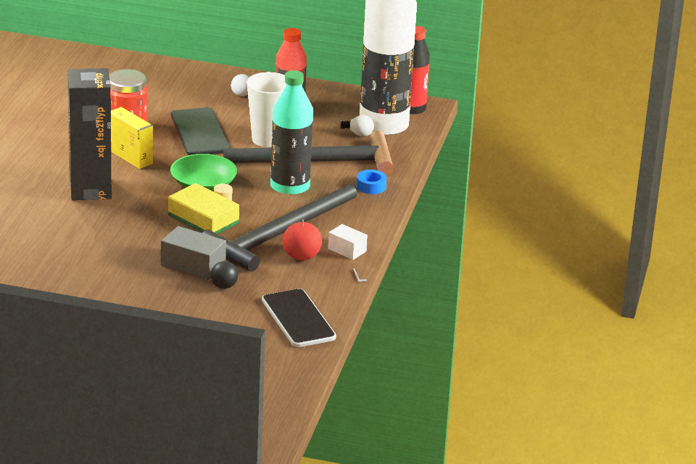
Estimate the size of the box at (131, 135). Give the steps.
Real size ≈ 8.5 cm
Edge pixels: (131, 114), (131, 164)
Apparent size = 164 − 114 = 50 px
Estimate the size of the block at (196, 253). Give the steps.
Real size ≈ 9.8 cm
Edge pixels: (161, 243), (221, 261)
Apparent size = √((221 − 161)² + (261 − 243)²) = 63 px
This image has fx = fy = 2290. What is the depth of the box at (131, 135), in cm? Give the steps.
Depth = focal length × real size ÷ apparent size = 2290 × 8.5 ÷ 50 = 389.3 cm
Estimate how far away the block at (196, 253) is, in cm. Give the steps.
Depth = focal length × real size ÷ apparent size = 2290 × 9.8 ÷ 63 = 356.2 cm
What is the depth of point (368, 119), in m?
3.983
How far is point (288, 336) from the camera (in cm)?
343.7
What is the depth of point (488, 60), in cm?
640.1
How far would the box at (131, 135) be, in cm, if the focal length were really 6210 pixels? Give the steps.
Depth = focal length × real size ÷ apparent size = 6210 × 8.5 ÷ 50 = 1055.7 cm
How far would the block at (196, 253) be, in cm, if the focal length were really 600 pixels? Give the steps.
Depth = focal length × real size ÷ apparent size = 600 × 9.8 ÷ 63 = 93.3 cm
